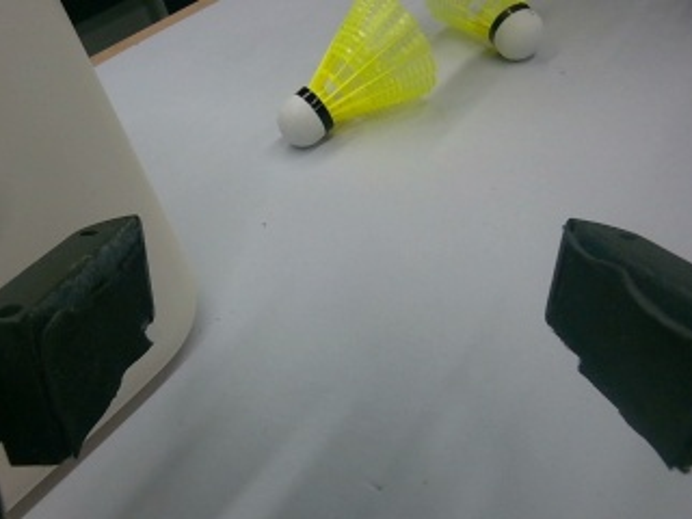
Which is the closer of the two, the surface at (271,457) or the surface at (277,81)? Between the surface at (277,81) and the surface at (271,457), the nearer to the camera turns out to be the surface at (271,457).
Check if the surface at (368,104) is closer to camera than the surface at (459,360). Yes or no? No.
Estimate the camera's range to the surface at (96,327). Round it. As far as I can tell, the surface at (96,327) is 7 centimetres from the camera.
